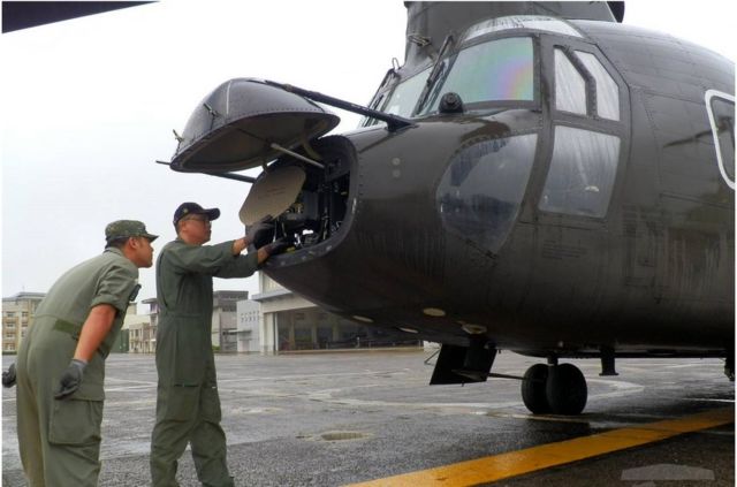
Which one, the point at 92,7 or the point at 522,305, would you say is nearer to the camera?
the point at 92,7

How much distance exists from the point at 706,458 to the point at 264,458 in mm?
3256

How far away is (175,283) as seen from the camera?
4.19 metres

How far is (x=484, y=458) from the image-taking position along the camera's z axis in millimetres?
5055

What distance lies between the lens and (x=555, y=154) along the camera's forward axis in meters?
4.52

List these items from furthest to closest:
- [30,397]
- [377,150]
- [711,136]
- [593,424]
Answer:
[593,424] > [711,136] > [377,150] > [30,397]

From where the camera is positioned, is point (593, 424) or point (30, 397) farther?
point (593, 424)

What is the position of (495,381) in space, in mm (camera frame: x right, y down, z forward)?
(2545, 2764, 13750)

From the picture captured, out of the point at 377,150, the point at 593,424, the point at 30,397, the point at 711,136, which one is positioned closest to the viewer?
the point at 30,397

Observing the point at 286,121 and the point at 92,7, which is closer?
the point at 92,7

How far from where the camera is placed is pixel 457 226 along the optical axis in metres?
4.16

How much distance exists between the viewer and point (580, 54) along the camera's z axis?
506cm

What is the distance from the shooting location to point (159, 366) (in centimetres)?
405

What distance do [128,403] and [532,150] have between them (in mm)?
8944

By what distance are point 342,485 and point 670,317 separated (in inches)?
102

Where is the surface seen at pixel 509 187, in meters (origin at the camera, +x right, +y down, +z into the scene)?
(0.89, -0.36, 4.33)

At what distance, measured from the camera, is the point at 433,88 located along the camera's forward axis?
17.1 feet

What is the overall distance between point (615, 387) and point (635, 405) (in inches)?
122

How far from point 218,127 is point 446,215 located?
144 cm

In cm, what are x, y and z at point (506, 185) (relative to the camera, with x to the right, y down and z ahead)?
(86, -36, 432)

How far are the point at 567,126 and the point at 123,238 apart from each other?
9.64ft

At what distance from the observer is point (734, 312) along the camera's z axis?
5.21 meters

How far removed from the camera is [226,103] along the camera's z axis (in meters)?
3.99
